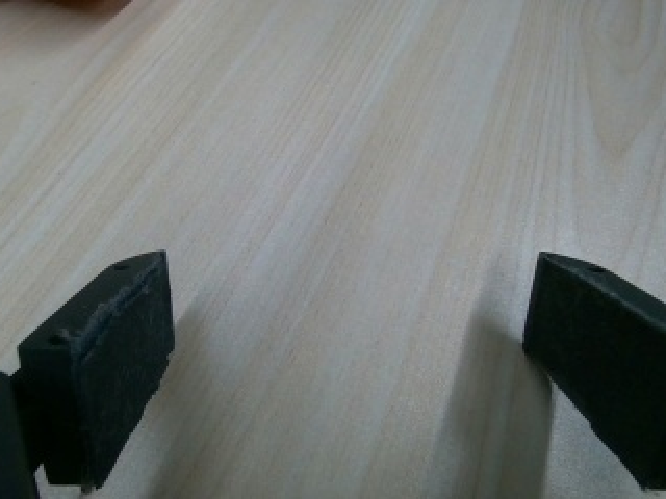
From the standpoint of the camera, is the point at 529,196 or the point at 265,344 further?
the point at 529,196

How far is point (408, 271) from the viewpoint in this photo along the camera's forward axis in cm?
11.4

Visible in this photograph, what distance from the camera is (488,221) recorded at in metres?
0.122

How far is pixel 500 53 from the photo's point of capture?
0.153 m

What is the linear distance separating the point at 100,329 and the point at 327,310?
5.4 cm

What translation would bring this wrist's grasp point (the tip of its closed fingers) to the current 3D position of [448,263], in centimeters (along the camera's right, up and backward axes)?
(2.5, 0.4, -0.1)

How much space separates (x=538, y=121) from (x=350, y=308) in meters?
0.084

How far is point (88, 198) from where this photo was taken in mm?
119

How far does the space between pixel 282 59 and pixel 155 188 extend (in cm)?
6.1

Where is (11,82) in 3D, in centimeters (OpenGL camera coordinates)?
(-10.2, 5.3, -13.8)

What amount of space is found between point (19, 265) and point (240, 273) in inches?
2.20

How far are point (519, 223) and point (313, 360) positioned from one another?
0.215ft

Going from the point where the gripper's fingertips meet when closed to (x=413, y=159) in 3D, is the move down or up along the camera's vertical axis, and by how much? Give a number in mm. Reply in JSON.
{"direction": "up", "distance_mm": 33}

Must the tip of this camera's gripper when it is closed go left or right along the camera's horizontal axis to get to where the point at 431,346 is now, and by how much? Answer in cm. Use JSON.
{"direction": "right", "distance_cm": 1.9}

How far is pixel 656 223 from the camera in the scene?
12.4cm

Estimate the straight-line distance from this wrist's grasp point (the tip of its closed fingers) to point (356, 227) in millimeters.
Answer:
14

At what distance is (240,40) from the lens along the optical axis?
0.495 feet

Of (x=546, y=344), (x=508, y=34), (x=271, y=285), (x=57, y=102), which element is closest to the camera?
(x=546, y=344)

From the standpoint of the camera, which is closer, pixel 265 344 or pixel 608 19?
pixel 265 344

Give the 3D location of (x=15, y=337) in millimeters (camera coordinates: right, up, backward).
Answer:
(-74, -21, -100)

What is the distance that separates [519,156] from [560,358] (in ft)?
0.228

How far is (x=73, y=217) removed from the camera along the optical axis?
0.380 ft

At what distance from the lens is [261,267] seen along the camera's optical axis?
0.112 meters

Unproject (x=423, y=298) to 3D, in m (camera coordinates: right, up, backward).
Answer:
(0.022, -0.012, -0.110)

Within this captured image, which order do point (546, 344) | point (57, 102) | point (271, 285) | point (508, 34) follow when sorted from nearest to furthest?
point (546, 344) < point (271, 285) < point (57, 102) < point (508, 34)

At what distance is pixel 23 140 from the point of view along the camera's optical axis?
12.7 centimetres

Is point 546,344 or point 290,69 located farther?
point 290,69
